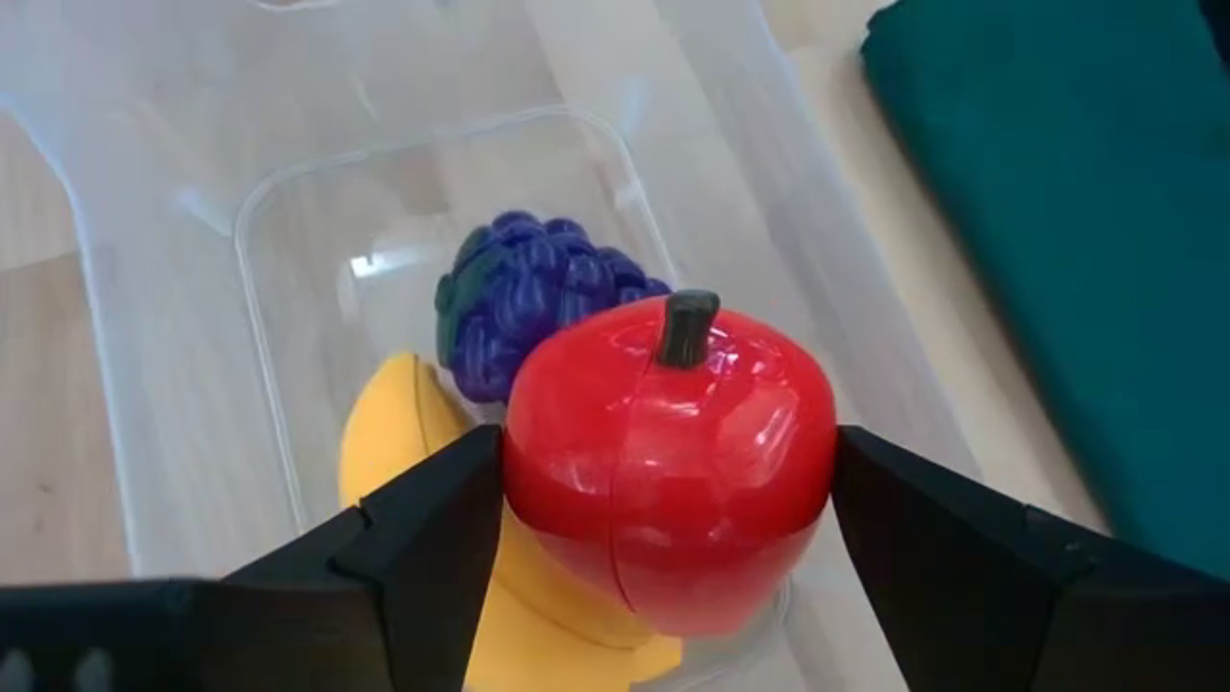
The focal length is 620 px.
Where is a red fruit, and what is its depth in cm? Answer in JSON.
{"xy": [673, 429], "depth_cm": 9.1}
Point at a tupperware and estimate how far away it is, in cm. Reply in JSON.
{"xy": [289, 143], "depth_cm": 18.7}
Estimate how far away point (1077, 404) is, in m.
0.178
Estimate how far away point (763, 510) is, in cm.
8.9
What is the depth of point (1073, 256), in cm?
18.7
